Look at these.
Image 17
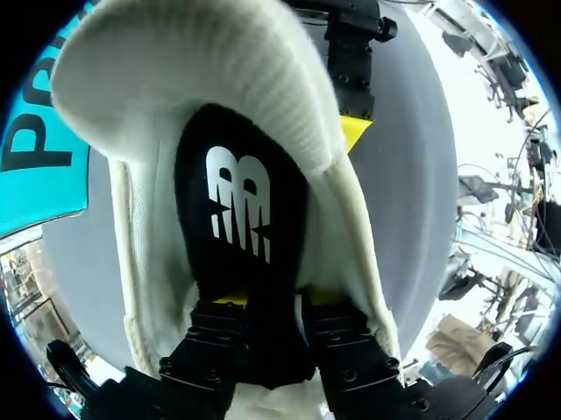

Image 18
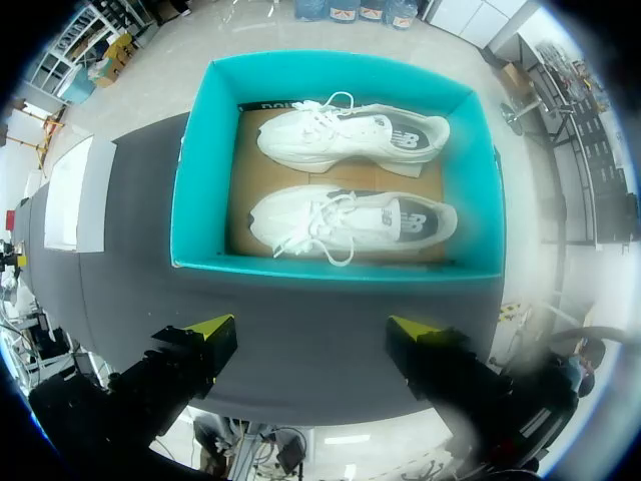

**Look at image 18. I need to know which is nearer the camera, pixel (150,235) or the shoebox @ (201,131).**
The shoebox @ (201,131), it seems.

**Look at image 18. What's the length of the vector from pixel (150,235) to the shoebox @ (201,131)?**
Around 267 mm.

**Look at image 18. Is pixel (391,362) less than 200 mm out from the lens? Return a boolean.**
False

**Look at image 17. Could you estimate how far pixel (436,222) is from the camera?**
131 mm.

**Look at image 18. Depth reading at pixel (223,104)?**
The depth is 252 mm.

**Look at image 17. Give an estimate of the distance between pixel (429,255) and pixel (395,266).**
Around 45 mm, point to point.

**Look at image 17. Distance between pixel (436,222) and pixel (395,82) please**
Close to 135 mm.

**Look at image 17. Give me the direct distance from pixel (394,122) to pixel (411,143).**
Roughly 23 mm.

